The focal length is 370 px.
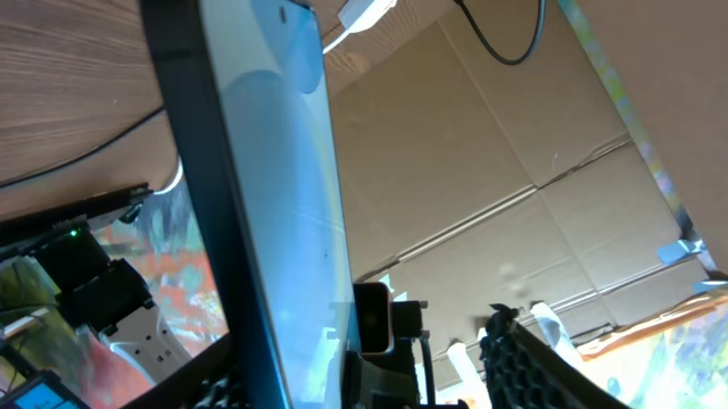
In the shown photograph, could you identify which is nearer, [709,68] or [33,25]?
[33,25]

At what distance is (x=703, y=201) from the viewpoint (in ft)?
2.27

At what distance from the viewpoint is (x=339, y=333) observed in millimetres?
123

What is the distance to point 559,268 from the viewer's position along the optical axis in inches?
35.40

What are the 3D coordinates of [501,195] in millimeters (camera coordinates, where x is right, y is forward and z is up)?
(324, 880, 22)

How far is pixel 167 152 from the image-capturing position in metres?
0.53

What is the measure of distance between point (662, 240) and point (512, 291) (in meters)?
0.35

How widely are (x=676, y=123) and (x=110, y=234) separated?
1.46 meters

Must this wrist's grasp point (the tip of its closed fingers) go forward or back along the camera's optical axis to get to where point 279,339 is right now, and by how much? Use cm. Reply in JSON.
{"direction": "back", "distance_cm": 2.7}

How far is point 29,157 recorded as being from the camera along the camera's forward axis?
0.32 meters

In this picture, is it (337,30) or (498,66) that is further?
(498,66)

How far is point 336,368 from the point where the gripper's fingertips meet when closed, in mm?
25

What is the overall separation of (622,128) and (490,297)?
49.3cm

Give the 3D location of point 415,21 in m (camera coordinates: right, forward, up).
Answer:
(0.096, 0.698, 0.350)

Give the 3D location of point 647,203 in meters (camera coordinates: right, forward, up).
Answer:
(0.634, 0.822, 0.003)

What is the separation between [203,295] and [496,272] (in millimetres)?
894

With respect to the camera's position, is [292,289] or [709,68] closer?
[292,289]

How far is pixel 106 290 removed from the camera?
17.35 inches

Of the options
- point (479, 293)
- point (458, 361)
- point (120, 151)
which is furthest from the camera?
point (458, 361)

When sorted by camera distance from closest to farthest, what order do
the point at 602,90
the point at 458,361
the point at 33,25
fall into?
the point at 33,25, the point at 602,90, the point at 458,361

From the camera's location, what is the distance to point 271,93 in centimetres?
7.3

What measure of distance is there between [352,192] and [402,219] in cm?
14.7

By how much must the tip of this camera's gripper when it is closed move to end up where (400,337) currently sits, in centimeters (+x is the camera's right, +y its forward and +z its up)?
(2.2, 12.5, -4.5)

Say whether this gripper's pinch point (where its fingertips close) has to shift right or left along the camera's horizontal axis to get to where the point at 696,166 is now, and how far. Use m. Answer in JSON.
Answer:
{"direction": "right", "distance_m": 0.580}

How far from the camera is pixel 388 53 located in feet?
2.71

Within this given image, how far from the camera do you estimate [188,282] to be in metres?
1.18

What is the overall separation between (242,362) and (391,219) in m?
0.89
